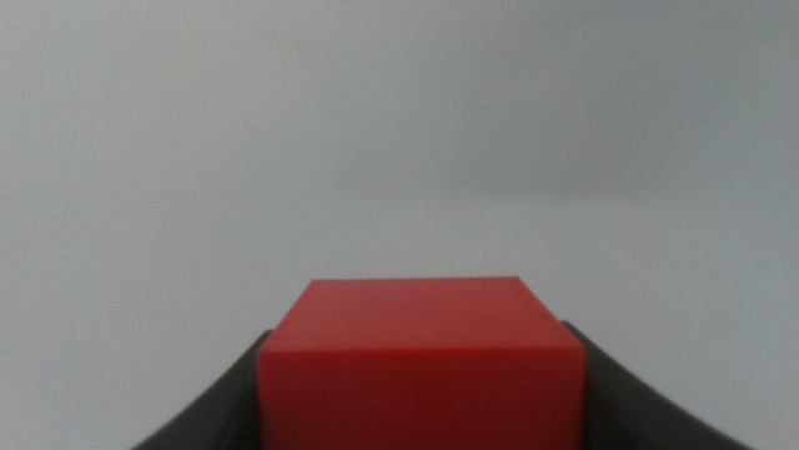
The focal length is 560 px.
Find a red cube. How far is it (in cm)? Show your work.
Position in the image: (428, 363)
Edges: (257, 363), (583, 363)
Size in pixels = 583 - 257 = 326 px
Physical size ≈ 5.5 cm
Depth = focal length · physical size / size in pixels = 560 · 5.5 / 326 = 9.4 cm
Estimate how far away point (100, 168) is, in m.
0.204
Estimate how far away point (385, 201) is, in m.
0.209
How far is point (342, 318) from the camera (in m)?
0.115
